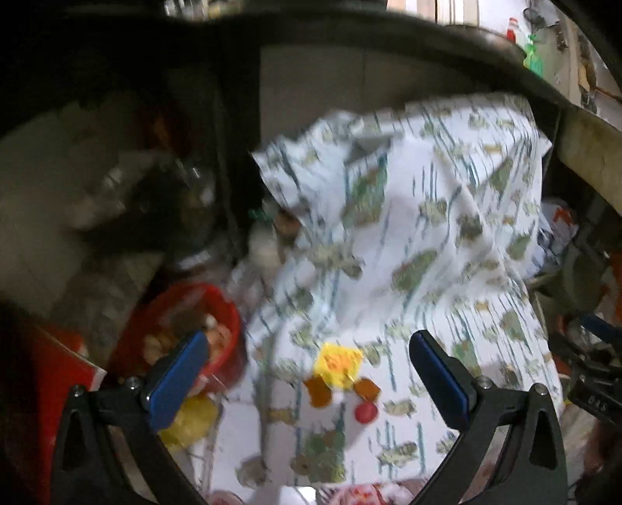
Work out whether the small red cap at (364, 412) or the yellow wrapper at (338, 364) is the more distant one. Use a full sentence.
In this photo, of the small red cap at (364, 412) and the yellow wrapper at (338, 364), the more distant one is the yellow wrapper.
Tell me which of point (173, 293) and point (222, 364) sits nearer to the lens. Use a full sentence.
Of point (173, 293) and point (222, 364), the shallower in depth is point (222, 364).
Find the distance between the yellow bag at (189, 418) and the camera. (Unit: inches) Use a full sentence.
The scene depth at the yellow bag at (189, 418) is 13.8 in.
Depth reading at point (119, 314)? (Unit: inches) Use a full sentence.
From where the picture was taken, point (119, 314) is about 13.3 in away.
Between point (231, 433) and point (493, 202), what's closest to the camera? Use a full sentence.
Of point (231, 433) and point (493, 202), nearest the camera position is point (493, 202).
Give me the depth of point (299, 205). (Unit: inches) Use a full sentence.
Point (299, 205) is at a depth of 16.3 in.
Give the depth of point (156, 262) relative to the camera. (Unit: inches) Use a full sentence.
Measured from the camera, point (156, 262) is 17.7 in away.
